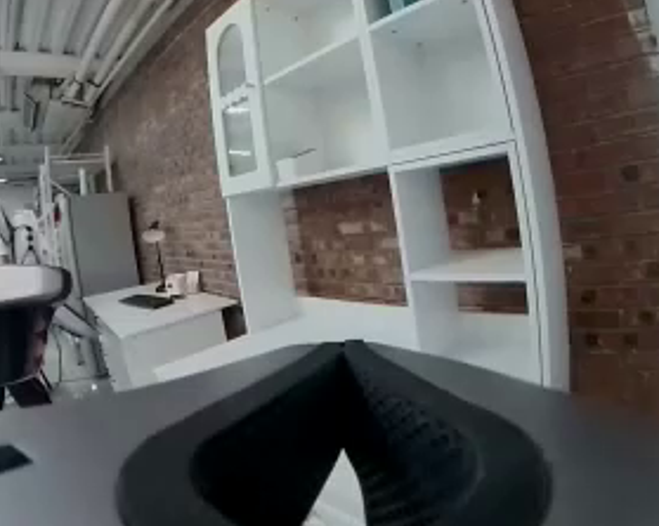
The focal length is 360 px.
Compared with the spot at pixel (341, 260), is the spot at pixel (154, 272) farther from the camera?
yes

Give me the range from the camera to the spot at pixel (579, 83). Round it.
2 feet

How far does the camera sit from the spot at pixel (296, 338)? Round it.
4 feet

